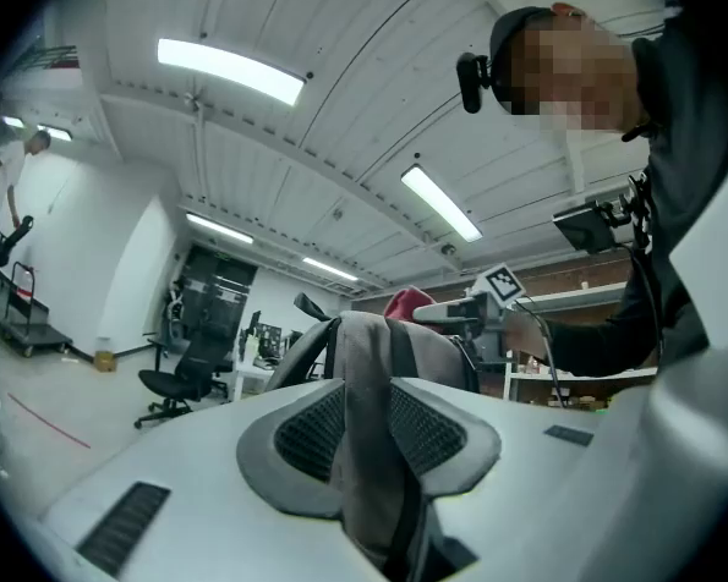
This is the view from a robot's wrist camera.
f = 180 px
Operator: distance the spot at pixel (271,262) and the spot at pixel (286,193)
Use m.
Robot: roughly 2.25 m
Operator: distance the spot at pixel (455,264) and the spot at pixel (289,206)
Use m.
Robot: roughly 3.00 m
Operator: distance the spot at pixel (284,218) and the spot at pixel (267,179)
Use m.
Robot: roughly 0.88 m
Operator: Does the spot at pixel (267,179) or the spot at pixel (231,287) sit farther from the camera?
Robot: the spot at pixel (231,287)
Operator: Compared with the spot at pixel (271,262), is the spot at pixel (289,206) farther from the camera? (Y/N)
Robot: N
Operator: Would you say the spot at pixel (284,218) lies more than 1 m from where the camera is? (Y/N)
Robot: Y
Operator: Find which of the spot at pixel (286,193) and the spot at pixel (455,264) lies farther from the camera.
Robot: the spot at pixel (455,264)
